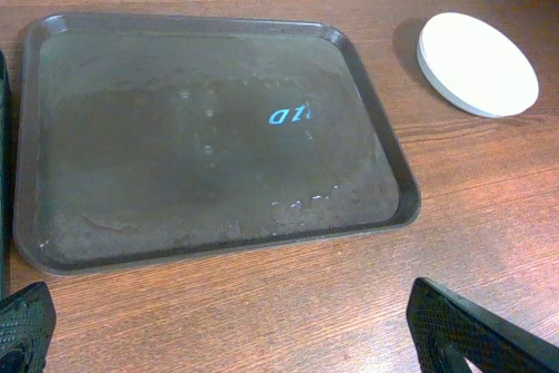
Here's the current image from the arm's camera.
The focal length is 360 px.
Input: How far does the black tray seen at column 173, row 170 sit from the gripper fingertips? Answer in a sentence.
Output: The separation between the fingertips and the black tray seen at column 173, row 170 measures 27.7 centimeters.
